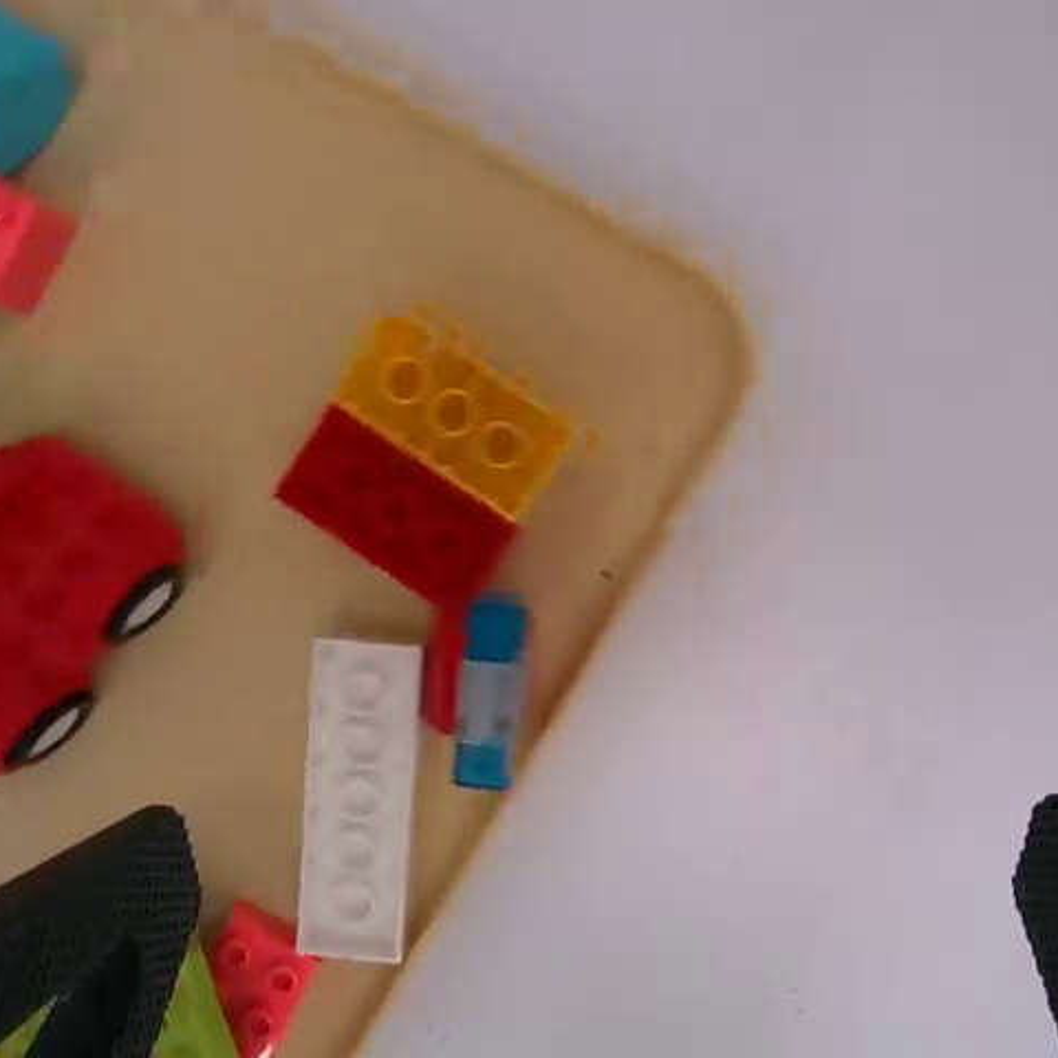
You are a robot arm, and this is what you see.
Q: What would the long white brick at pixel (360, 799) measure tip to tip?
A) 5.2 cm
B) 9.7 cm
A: B)
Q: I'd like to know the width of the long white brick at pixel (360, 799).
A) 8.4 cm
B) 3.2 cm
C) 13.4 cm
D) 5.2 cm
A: B)
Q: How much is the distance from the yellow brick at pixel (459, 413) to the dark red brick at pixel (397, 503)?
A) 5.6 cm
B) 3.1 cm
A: B)
